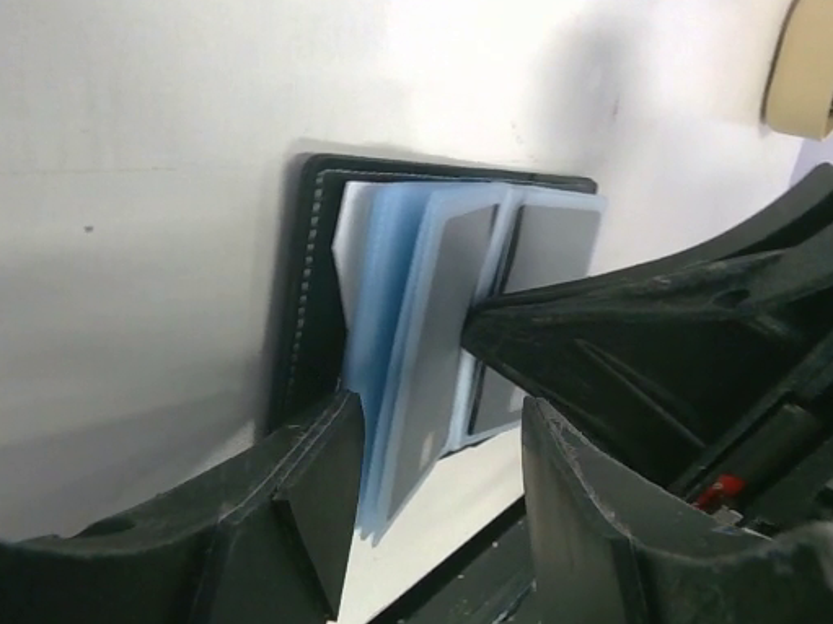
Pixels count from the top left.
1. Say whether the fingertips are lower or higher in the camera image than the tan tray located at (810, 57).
Lower
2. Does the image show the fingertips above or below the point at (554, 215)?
Below
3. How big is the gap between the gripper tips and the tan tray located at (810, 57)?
Around 42.6 centimeters
